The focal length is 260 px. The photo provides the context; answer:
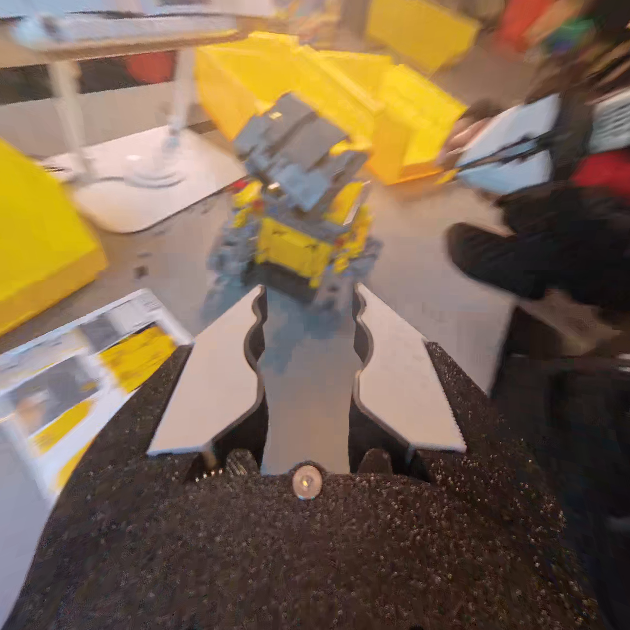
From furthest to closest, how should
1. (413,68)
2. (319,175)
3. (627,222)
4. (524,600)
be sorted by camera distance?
(413,68) > (627,222) > (319,175) > (524,600)

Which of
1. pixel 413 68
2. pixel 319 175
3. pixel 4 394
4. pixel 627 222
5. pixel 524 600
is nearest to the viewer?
pixel 524 600

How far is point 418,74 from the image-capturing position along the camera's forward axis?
76.8 centimetres

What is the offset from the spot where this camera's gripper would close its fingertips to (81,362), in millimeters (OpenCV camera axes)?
(-198, 55, 71)

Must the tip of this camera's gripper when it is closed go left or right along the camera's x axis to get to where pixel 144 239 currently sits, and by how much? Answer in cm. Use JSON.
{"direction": "left", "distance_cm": 19.8}

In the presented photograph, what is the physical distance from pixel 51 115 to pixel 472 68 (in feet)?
4.202

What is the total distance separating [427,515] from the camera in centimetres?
4.7

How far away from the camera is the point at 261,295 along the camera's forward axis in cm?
12.5

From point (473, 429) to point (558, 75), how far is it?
307 millimetres

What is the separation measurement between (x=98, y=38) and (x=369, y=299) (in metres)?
0.290

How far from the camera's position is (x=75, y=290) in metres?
0.252

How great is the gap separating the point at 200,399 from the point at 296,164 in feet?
0.537

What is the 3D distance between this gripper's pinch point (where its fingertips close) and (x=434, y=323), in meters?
0.252

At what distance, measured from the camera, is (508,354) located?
0.349 metres

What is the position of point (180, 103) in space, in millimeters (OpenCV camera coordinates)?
(-185, -290, 363)

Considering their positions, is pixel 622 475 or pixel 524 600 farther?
pixel 622 475

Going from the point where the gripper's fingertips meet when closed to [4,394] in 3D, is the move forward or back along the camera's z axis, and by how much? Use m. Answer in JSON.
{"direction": "forward", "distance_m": 0.047}

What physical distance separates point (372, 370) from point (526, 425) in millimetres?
271

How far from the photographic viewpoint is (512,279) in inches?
15.58

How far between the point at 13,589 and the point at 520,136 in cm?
45.1

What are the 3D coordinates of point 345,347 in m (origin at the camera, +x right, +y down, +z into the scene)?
(0.034, 0.036, 0.295)

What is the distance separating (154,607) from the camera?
38 mm

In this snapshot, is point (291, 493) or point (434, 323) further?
point (434, 323)

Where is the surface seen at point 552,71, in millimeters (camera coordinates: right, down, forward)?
(1976, -2025, 2197)

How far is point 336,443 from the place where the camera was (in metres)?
0.239

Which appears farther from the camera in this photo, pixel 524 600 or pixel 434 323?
pixel 434 323

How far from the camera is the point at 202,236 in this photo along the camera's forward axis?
33.2 centimetres
